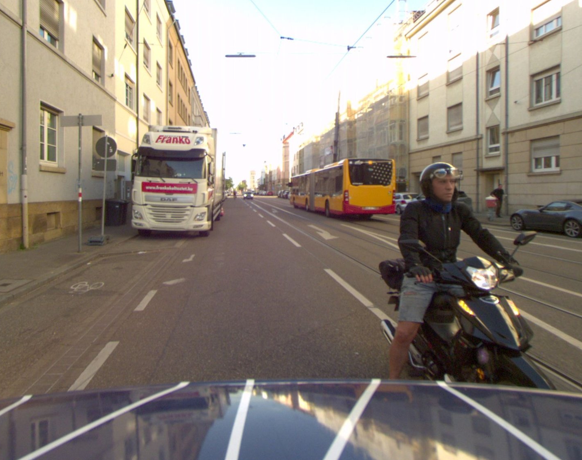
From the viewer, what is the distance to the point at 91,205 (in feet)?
41.8

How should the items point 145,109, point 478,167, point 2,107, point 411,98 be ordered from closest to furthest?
point 2,107
point 145,109
point 478,167
point 411,98

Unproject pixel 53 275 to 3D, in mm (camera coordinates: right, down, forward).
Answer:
(-4547, 861, 6694)

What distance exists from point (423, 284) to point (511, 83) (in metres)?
22.7

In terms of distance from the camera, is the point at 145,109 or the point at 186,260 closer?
the point at 186,260

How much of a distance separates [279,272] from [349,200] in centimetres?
1030

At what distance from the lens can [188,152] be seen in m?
11.1

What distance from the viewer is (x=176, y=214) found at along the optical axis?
11.1 meters

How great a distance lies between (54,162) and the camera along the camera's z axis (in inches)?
407

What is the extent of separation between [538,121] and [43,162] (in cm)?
2138

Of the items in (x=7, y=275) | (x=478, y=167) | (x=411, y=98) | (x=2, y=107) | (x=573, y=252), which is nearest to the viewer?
(x=7, y=275)

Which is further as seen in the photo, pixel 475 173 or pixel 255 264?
pixel 475 173

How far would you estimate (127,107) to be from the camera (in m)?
17.8

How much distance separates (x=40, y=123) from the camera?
955 cm

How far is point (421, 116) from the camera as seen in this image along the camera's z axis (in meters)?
29.9

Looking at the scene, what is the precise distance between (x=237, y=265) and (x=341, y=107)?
39886 millimetres

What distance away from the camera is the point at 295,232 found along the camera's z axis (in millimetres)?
14458

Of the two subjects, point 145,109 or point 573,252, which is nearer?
point 573,252

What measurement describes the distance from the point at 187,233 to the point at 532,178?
17426 mm

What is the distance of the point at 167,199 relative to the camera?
11036 mm

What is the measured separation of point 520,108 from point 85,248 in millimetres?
21407

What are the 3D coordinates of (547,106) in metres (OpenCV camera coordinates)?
(11.87, -5.87, 18.44)

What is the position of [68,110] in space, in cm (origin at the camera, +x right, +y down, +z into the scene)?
(-703, -374, 1067)
